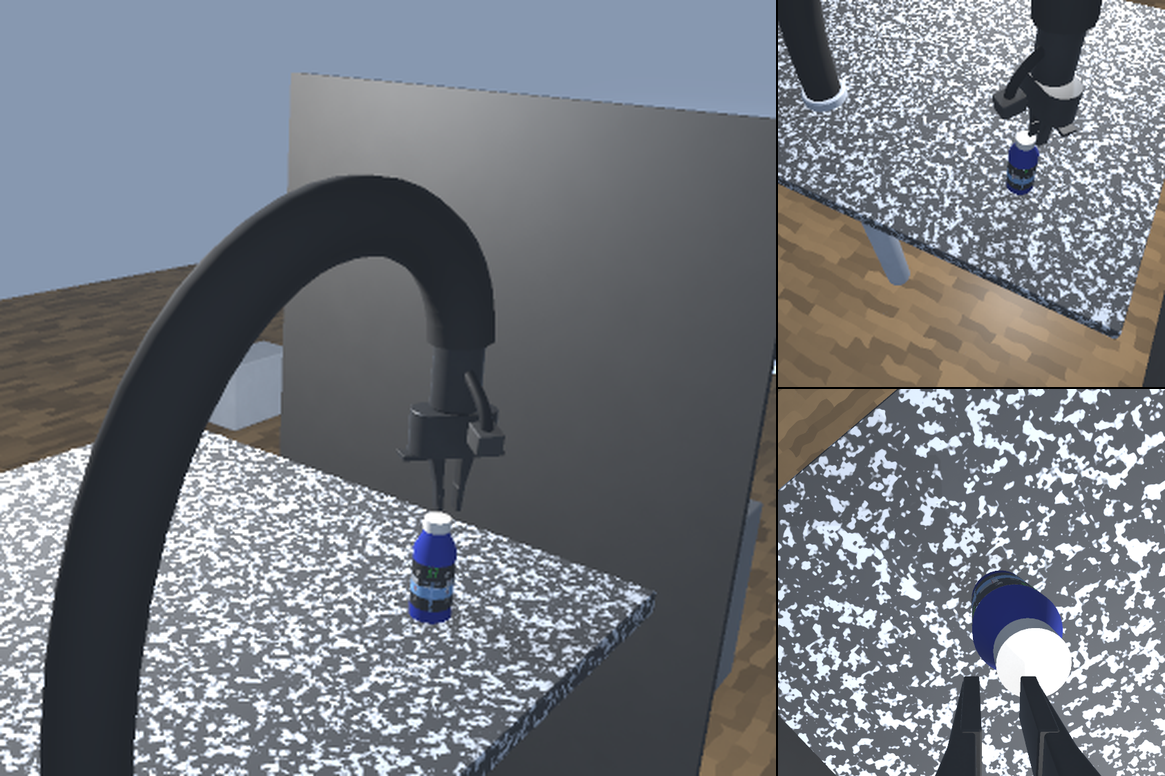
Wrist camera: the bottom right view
Q: Not the pixel distance, the real one: how far is the bottle seen at (1018,632) from the surface at (868,460)? Round it.
A: 18 cm
Q: Let me know the depth of the bottle seen at (1018,632). Round it.
A: 10 cm
Q: In the actual world, the surface at (994,718) is how far from the surface at (816,632)? Round it.
A: 17 cm
Q: How far off is the surface at (821,613) from whoever took this picture? Round it.
A: 22 cm
Q: Find the depth of the surface at (868,460). Round it.
A: 20 cm
Q: I want to know how far the surface at (838,775) is from the camera. Round it.
A: 25 cm
